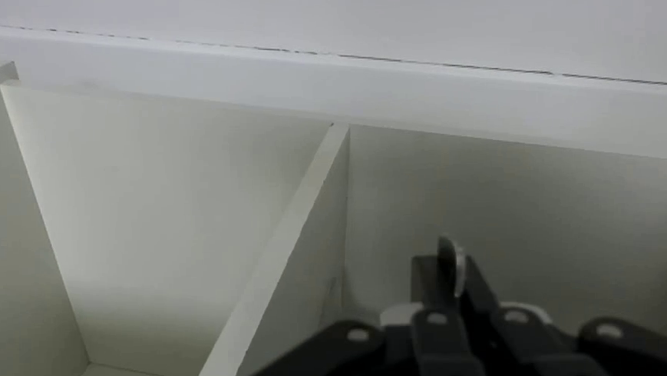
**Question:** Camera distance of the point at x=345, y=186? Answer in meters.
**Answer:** Somewhere near 0.378 meters.

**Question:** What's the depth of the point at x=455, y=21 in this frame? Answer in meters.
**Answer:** The depth is 0.493 meters.

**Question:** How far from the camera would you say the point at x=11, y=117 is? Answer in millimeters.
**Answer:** 415 millimeters.

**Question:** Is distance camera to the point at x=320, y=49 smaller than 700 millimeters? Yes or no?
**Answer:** yes

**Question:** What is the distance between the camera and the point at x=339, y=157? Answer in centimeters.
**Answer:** Approximately 33.7 centimeters.

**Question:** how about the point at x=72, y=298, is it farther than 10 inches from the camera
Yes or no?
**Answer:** yes

